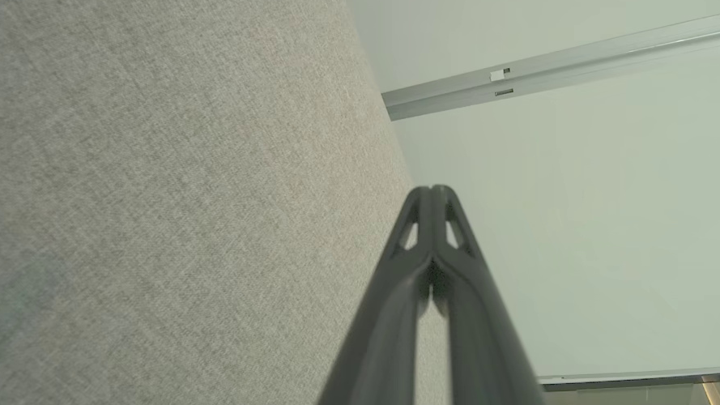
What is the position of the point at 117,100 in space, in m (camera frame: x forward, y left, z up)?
(0.158, 0.091, 0.039)

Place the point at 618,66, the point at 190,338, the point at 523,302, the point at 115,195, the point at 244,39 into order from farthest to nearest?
the point at 523,302, the point at 618,66, the point at 244,39, the point at 190,338, the point at 115,195

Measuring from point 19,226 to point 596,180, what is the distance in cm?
87.8

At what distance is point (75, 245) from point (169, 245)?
0.034 m

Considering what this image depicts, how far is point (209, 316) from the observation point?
7.32 inches

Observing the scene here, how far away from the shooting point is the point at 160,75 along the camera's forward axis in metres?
0.175

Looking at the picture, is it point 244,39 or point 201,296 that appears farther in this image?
point 244,39

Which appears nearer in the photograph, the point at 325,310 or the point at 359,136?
the point at 325,310

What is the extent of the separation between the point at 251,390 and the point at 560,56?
2.226ft

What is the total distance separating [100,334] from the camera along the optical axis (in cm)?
14.8

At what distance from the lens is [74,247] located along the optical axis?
0.143 metres

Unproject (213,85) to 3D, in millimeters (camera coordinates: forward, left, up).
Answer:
(200, 70, 58)

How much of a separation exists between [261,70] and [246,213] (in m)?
0.084

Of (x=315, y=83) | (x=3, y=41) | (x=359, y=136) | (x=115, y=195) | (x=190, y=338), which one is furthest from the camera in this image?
(x=359, y=136)

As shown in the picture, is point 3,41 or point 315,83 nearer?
point 3,41

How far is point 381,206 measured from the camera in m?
0.361

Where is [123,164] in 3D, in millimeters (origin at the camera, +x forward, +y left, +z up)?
(159, 87, 15)

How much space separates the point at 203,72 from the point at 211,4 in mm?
39

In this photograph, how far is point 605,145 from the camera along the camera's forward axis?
0.714m

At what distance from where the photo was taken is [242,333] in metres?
0.201

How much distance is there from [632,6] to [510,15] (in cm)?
19.4

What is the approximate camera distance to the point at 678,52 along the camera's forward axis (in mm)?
572

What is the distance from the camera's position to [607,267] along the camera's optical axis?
0.892 metres
